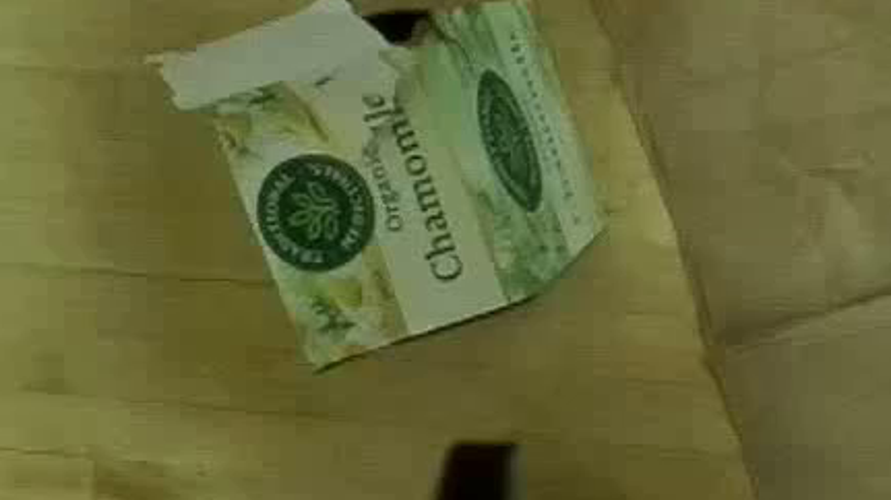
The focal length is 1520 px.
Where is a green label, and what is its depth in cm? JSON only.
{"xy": [309, 191], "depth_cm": 39.8}
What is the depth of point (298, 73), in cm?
37.3
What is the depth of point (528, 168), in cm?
42.7
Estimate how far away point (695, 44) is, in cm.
48.3
